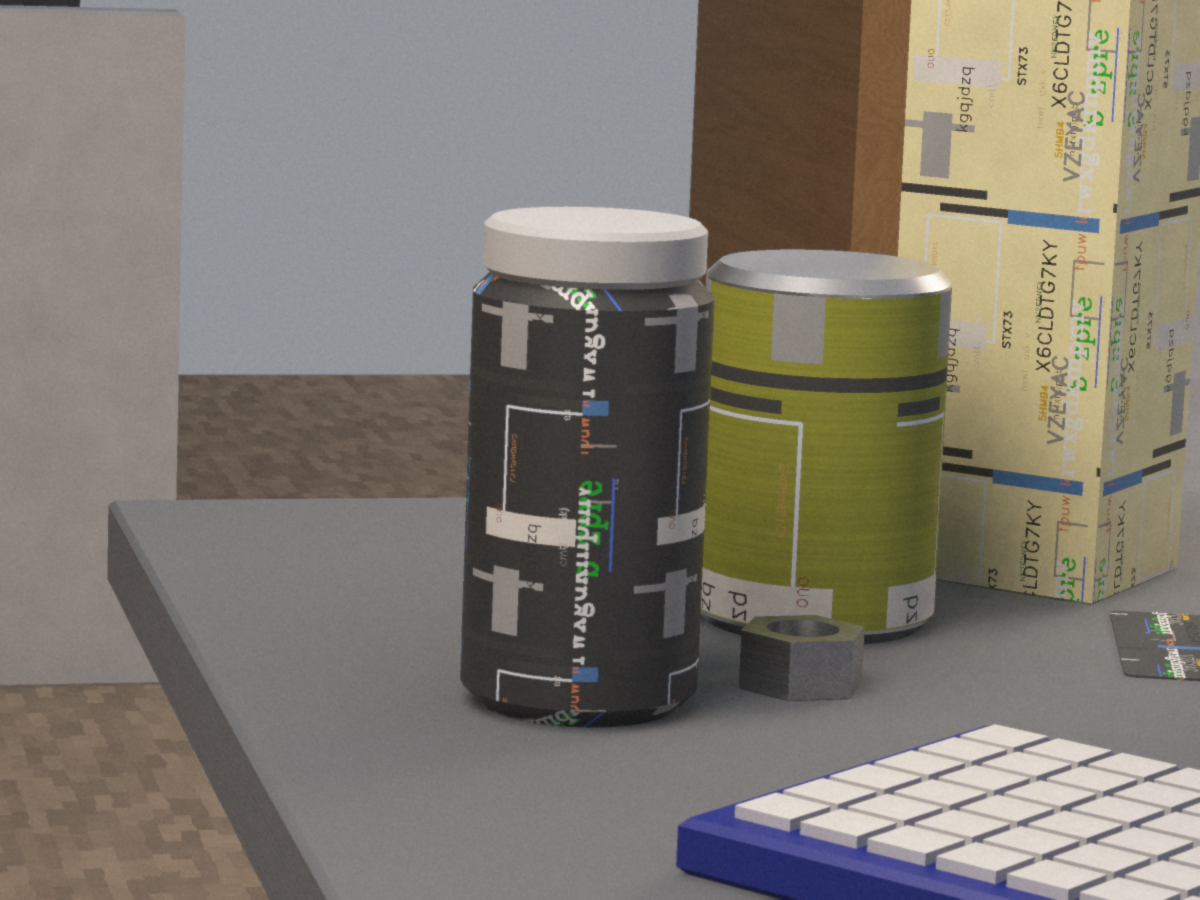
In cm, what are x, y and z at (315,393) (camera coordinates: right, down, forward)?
(-40.2, -8.0, 538.0)

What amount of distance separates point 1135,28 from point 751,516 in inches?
7.75

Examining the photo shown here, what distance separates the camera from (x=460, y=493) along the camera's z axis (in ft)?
15.428

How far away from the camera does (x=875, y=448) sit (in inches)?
44.23

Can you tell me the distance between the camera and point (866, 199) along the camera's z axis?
413.3 cm

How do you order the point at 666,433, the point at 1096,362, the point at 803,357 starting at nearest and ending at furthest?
the point at 666,433 → the point at 803,357 → the point at 1096,362

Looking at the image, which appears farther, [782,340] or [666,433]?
[782,340]

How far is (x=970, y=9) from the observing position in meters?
1.197

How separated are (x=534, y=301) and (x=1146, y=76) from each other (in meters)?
0.271

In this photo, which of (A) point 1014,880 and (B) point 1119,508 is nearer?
(A) point 1014,880

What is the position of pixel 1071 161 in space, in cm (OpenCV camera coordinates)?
(14.7, -9.0, 118.6)

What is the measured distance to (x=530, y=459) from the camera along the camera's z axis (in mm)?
1013

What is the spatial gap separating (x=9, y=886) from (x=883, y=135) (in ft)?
4.932

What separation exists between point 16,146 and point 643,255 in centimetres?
263.1

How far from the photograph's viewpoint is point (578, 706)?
1022 millimetres

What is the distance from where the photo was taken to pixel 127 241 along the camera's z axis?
3.607m

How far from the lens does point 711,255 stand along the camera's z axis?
15.402ft

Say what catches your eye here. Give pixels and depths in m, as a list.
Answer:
- nut [801, 657]: 1.065 m
